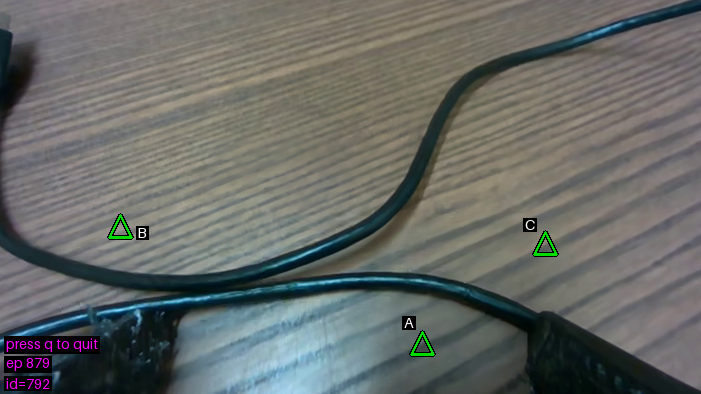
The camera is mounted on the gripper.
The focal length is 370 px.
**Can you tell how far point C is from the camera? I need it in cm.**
11.1 centimeters

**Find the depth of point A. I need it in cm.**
9.8 centimeters

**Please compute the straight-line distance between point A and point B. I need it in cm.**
9.9 centimeters

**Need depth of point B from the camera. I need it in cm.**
11.7 centimeters

